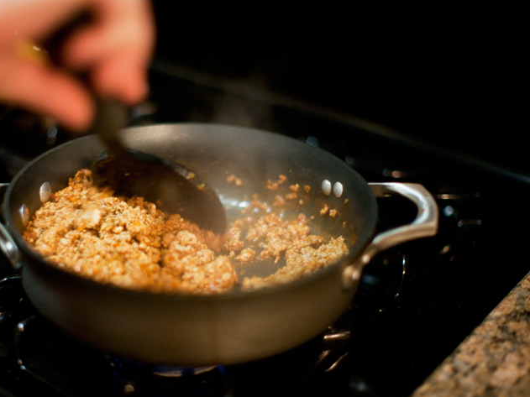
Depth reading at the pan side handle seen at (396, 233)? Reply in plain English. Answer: Looking through the camera, the pan side handle seen at (396, 233) is about 21.5 in away.
